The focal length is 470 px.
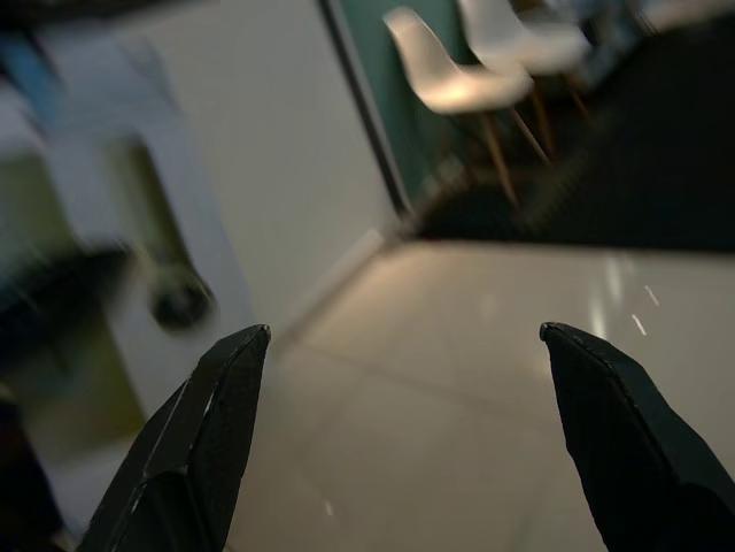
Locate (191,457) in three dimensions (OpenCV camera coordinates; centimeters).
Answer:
(-2.6, 2.8, 7.0)

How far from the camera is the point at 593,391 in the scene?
89 millimetres

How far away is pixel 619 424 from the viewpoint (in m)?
0.08

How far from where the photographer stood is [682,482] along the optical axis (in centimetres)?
6.6

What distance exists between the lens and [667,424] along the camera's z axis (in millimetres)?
74

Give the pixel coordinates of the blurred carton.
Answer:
[109, 265]

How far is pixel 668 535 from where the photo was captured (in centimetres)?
7.2

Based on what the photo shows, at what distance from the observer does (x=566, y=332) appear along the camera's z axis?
0.347 feet

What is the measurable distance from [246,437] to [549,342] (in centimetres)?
7.2

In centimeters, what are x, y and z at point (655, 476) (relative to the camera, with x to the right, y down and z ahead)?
(4.3, 3.2, 7.0)

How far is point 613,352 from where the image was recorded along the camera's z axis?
0.307 ft

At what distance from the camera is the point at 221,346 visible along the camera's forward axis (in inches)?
3.90
